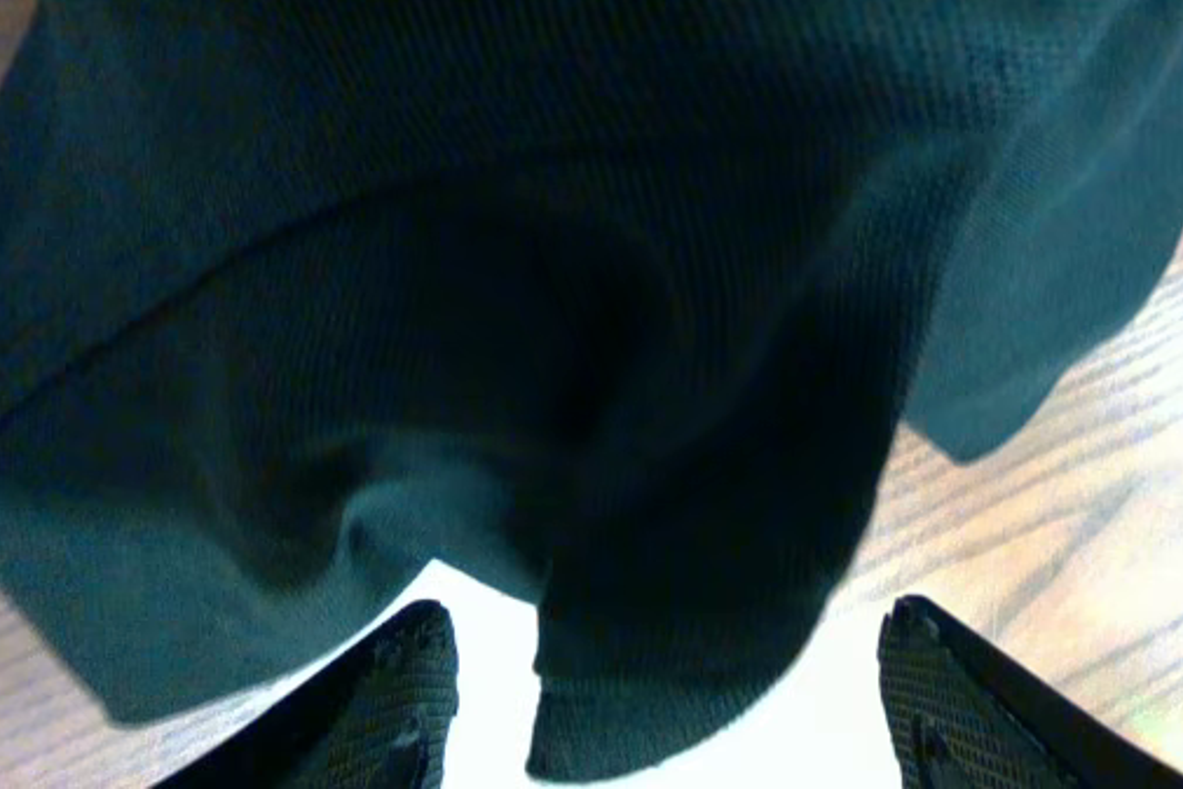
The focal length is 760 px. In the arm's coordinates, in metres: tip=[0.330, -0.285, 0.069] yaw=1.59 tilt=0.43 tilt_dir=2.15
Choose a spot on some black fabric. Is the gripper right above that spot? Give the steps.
Black fabric: at (387, 345)
Where the gripper would land: (536, 446)
Gap right in the image ≈ -0.029 m
Gap up in the image ≈ 0.036 m
Image right, in the arm's axes = (cos(yaw), sin(yaw)) = (cos(1.59), sin(1.59)) = (-0.019, 1.000)
Image up, in the arm's axes = (-sin(yaw), cos(yaw)) = (-1.000, -0.019)
Move = gap right × image right + gap up × image up = -0.029 × (-0.019, 1.000) + 0.036 × (-1.000, -0.019) = (-0.035, -0.030) m
Target = tip + move = (0.330, -0.285) + (-0.035, -0.030) = (0.295, -0.315) m
Length of the move = √((-0.035)² + (-0.030)²) = 0.046 m
Lined up (within 0.02 m)? 0.046 ≥ 0.02, so no
